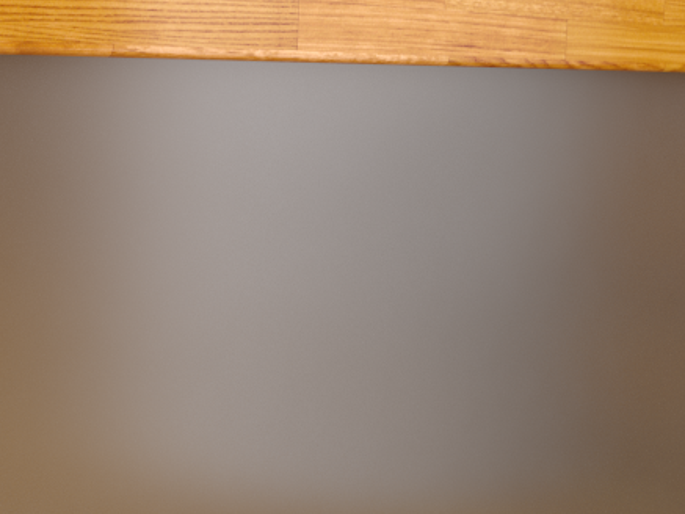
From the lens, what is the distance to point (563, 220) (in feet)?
2.44

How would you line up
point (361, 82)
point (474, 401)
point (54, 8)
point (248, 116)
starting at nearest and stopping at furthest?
1. point (54, 8)
2. point (248, 116)
3. point (361, 82)
4. point (474, 401)

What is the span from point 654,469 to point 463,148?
284mm

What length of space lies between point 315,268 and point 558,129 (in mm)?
190

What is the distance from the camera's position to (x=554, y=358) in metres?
0.75

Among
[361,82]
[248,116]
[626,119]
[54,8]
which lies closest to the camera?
[54,8]

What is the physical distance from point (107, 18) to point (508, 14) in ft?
0.79

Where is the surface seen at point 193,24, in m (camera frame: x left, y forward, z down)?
(0.06, 0.53, -0.09)

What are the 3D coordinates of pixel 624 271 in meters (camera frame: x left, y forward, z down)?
(-0.16, 0.79, 0.01)

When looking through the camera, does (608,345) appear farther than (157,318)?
Yes

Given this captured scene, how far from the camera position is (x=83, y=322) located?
0.52m

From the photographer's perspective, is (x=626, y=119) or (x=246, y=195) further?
(x=626, y=119)

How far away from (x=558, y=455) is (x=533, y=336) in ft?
0.25

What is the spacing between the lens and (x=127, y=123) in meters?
0.52

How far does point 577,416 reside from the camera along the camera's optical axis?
0.78 m

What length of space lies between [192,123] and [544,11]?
0.23 m

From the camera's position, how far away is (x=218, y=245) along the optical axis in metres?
0.56

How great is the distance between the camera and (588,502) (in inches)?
31.3

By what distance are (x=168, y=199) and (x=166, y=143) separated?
2cm

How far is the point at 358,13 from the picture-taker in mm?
593

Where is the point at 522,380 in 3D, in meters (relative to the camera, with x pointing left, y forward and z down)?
(-0.09, 0.73, 0.06)

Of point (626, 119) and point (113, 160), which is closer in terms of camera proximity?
point (113, 160)

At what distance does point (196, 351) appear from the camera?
561 mm
